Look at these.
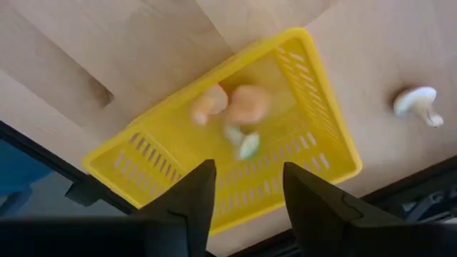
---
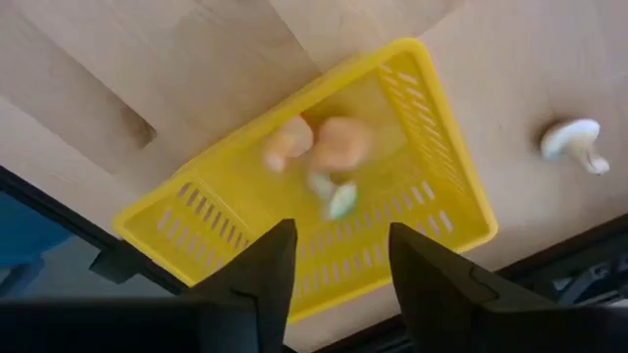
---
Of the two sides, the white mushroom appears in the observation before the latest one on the right.
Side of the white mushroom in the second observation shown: right.
